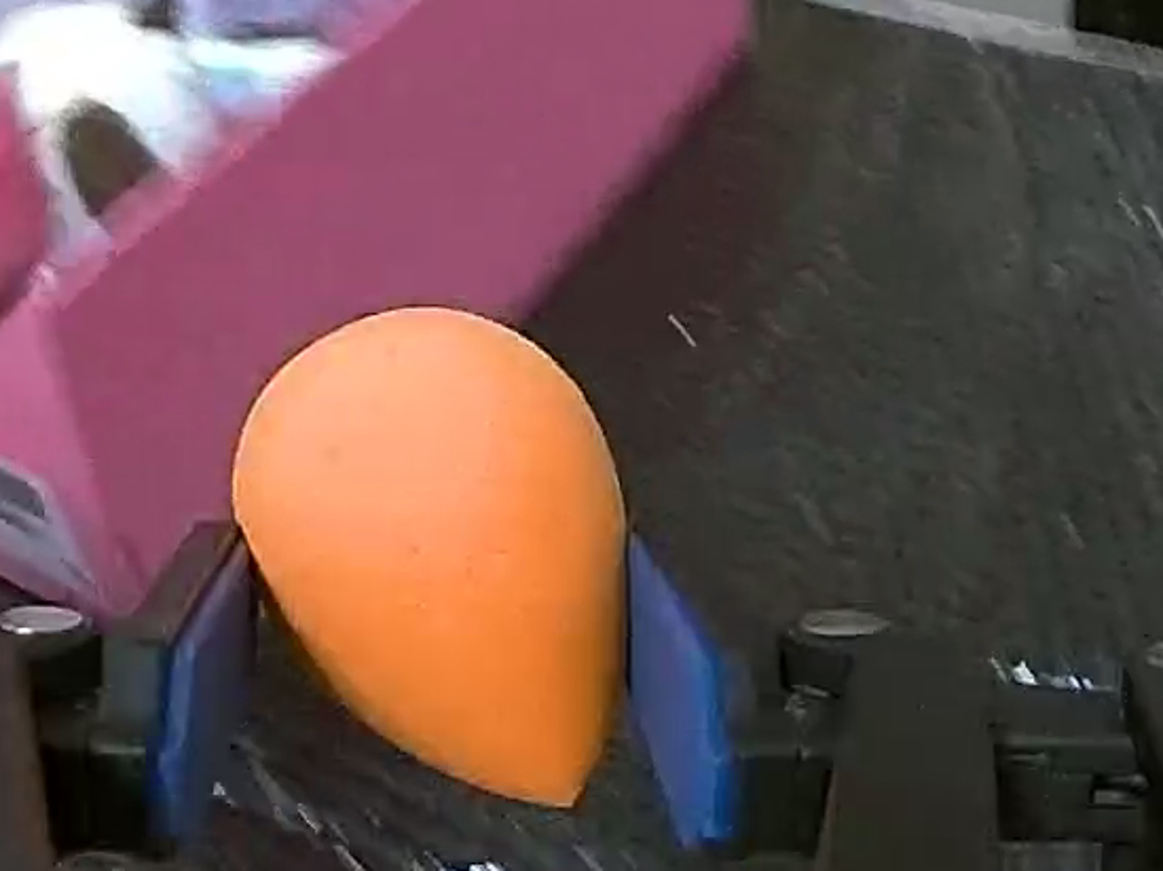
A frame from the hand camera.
the orange egg-shaped sponge located at (440, 559) distance to camera: 135 mm.
the orange egg-shaped sponge located at (440, 559) real width: 33 mm.
the orange egg-shaped sponge located at (440, 559) end-to-end length: 50 mm.
